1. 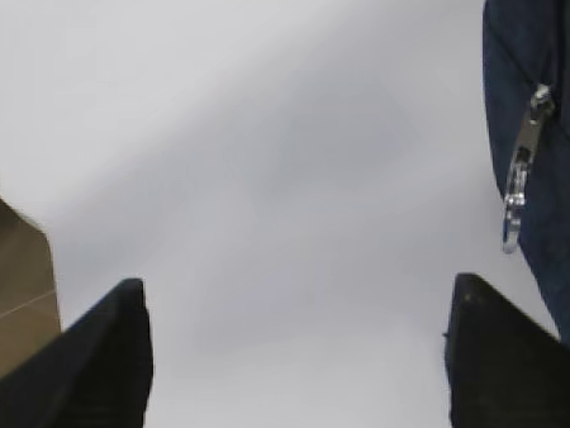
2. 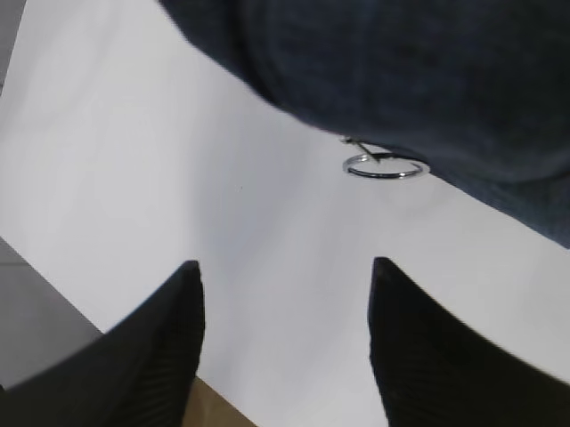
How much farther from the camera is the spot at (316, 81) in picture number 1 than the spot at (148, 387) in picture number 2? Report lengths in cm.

24.4 cm

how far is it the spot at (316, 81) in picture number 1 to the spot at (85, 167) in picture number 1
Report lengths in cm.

approximately 12.8 cm

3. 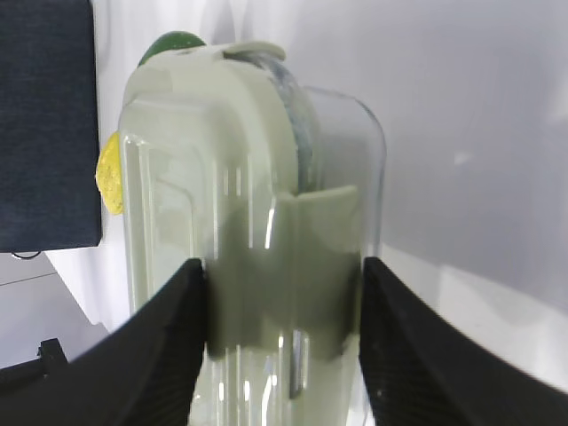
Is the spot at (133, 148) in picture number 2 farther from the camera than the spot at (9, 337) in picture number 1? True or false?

false

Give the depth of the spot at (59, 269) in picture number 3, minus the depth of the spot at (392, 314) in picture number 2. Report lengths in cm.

57.2 cm

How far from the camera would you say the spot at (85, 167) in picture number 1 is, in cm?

approximately 32.5 cm

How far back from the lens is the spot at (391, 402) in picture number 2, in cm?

approximately 10.2 cm

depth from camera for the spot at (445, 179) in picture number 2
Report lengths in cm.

approximately 22.2 cm

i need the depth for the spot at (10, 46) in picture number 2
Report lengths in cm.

approximately 56.3 cm

